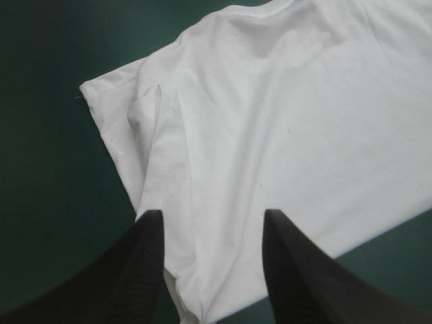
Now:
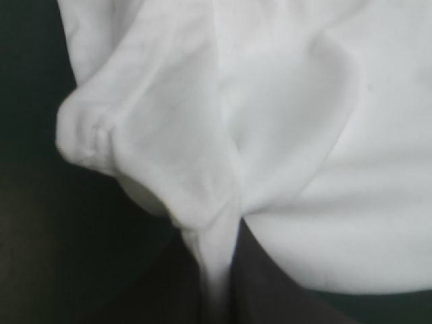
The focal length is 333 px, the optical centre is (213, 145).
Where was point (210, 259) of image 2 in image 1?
moved
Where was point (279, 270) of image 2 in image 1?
on the gripper
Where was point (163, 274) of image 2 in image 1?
on the gripper
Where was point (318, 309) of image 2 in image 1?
on the gripper
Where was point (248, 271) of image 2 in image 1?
on the gripper
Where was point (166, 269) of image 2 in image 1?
on the gripper
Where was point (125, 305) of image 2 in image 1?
on the gripper
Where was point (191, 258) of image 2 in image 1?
on the gripper
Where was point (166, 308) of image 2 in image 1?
on the gripper
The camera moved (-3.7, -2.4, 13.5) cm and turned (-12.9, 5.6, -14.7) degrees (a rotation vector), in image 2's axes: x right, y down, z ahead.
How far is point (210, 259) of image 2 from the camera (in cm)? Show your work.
Same point in image 1: it moved, so can't triangulate
Depth by eye ≈ 8.8 cm
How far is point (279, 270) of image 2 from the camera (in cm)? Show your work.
Same point in image 1: it moves with the camera, so can't triangulate
Depth by eye ≈ 8.0 cm
